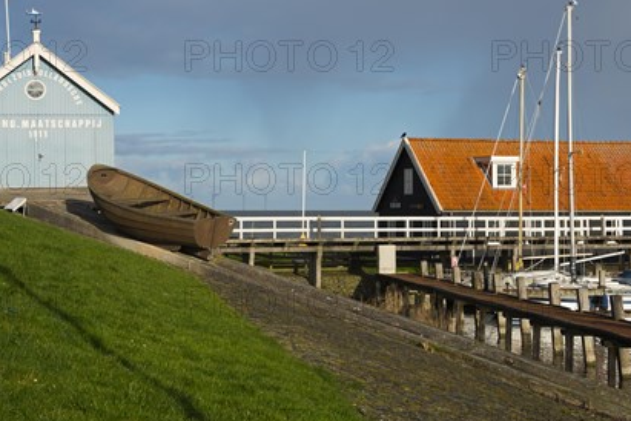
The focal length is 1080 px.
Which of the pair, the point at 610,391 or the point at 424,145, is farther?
the point at 424,145

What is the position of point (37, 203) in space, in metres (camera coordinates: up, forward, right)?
(0.21, 34.04, -8.69)

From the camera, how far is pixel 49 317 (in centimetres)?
1357

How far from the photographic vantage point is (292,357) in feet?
49.2

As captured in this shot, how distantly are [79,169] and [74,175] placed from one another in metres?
0.29

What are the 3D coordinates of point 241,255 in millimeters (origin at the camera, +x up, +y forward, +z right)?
(-1957, 46797, -3180)

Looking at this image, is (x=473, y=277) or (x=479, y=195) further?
(x=479, y=195)

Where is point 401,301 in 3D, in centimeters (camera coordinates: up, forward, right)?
(-338, 4001, 318)

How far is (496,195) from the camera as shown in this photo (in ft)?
174

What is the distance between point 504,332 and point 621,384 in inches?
336

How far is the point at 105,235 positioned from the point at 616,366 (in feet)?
45.4

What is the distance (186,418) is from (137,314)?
5803mm

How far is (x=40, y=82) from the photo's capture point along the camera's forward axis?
3964 cm

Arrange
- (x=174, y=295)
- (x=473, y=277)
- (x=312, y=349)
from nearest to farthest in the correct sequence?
(x=312, y=349)
(x=174, y=295)
(x=473, y=277)

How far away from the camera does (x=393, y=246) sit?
44406mm

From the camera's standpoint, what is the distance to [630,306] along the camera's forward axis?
3893cm

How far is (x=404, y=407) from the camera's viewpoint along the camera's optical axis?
12867 millimetres

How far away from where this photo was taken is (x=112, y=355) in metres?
12.1

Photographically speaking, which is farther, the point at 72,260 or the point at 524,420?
the point at 72,260

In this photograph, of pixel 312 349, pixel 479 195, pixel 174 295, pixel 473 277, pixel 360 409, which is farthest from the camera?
pixel 479 195

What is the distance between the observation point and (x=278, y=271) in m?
48.0

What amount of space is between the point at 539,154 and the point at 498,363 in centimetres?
3916

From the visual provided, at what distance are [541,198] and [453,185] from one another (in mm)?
4875
